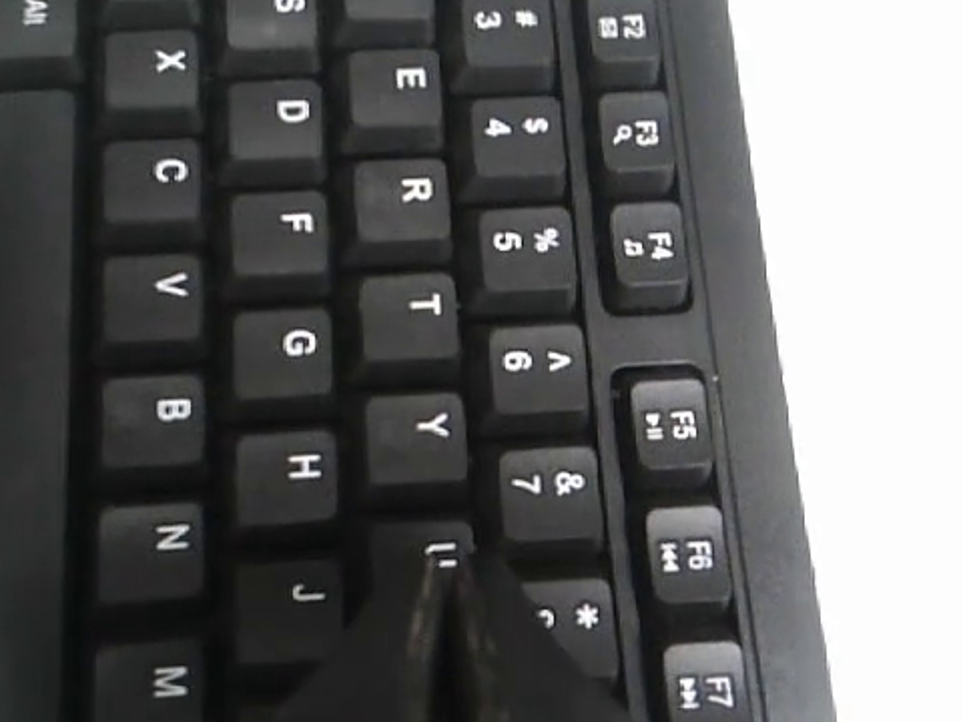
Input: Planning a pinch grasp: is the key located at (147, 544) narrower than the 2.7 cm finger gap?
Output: Yes.
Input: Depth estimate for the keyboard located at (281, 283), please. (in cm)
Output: About 15.1 cm.
